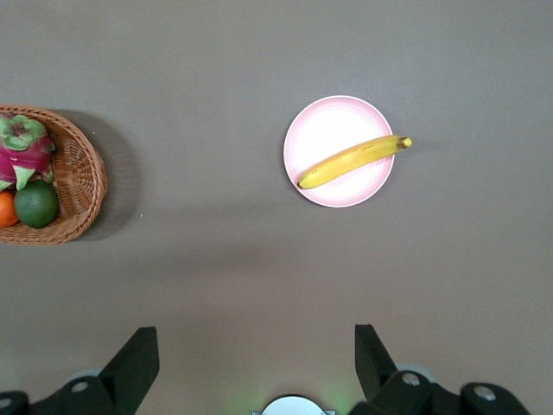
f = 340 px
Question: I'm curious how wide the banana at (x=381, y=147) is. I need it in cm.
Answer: 4 centimetres

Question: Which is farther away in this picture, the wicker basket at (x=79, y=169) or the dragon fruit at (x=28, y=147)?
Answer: the wicker basket

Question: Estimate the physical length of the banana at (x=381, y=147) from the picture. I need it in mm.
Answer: 197 millimetres

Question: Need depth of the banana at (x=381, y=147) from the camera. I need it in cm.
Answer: 56 centimetres

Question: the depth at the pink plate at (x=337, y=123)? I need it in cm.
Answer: 60 centimetres

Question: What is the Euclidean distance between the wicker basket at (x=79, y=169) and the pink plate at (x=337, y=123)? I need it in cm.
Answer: 49 centimetres

